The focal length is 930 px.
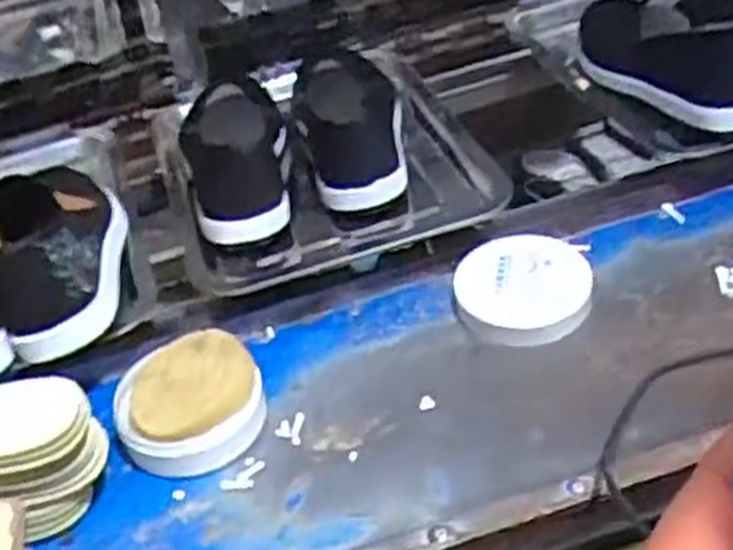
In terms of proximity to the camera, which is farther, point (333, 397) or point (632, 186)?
point (632, 186)

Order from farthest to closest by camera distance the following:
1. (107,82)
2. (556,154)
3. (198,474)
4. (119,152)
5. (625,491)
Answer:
(556,154) → (107,82) → (119,152) → (198,474) → (625,491)

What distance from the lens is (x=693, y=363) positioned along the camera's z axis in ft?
2.146

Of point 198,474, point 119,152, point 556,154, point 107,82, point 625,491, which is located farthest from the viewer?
point 556,154

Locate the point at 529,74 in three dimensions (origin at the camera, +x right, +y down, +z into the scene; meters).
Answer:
(0.188, -0.231, 1.068)

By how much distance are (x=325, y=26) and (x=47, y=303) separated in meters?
0.729

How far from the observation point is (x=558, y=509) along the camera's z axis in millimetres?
568

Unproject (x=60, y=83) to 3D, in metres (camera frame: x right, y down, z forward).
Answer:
(-0.402, -0.252, 1.218)

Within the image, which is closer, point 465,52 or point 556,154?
point 465,52

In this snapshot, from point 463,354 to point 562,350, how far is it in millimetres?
73

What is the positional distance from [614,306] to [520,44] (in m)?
0.453

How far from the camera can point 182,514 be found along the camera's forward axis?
2.050 ft

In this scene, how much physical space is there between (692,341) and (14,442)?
1.582 ft

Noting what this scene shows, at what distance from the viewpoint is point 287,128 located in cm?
90.3

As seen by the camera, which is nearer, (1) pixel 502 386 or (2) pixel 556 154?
(1) pixel 502 386

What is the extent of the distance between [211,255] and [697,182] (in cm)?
41.8

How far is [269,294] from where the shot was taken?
2.399 feet

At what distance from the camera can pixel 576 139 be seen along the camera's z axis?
178.0 centimetres

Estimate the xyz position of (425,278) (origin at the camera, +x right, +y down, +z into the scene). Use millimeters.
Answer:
(48, 3, 757)

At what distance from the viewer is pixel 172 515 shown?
2.049 feet

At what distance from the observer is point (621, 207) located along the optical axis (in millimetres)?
783

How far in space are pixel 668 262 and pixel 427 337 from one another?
0.648ft

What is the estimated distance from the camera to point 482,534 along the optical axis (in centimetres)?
56.2
